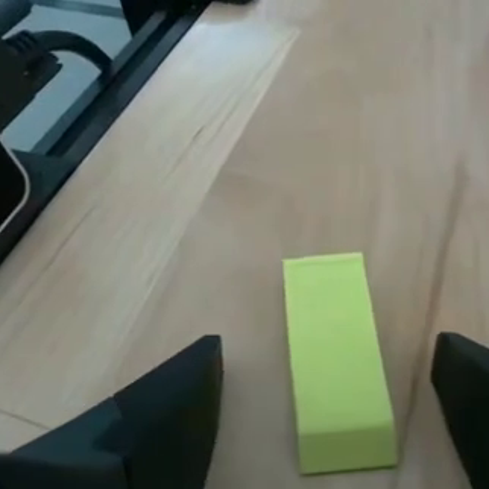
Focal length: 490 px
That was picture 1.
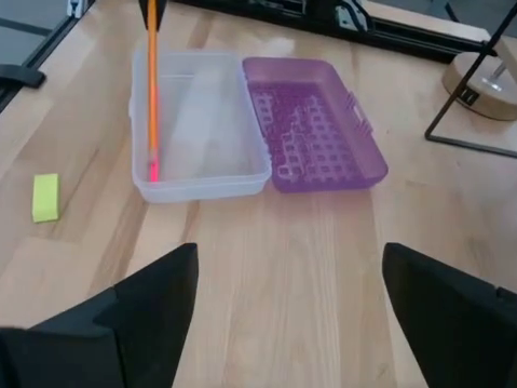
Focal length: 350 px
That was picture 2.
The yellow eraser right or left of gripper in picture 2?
Left.
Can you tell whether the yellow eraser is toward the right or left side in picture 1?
Right.
